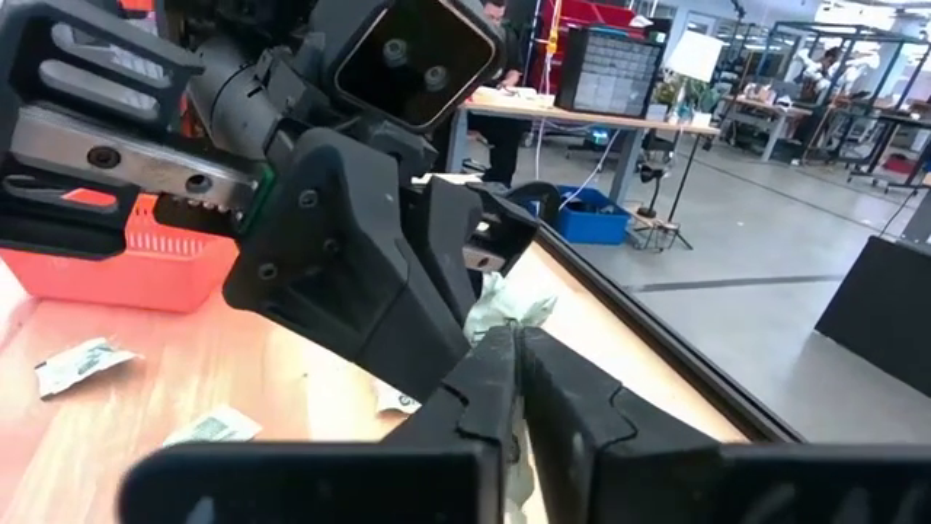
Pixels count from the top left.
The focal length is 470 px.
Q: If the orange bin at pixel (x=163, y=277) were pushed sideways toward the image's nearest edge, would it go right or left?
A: Left.
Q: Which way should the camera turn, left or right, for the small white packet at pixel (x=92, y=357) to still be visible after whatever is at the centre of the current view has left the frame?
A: Left.
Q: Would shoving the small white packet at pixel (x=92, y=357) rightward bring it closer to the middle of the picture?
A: Yes.
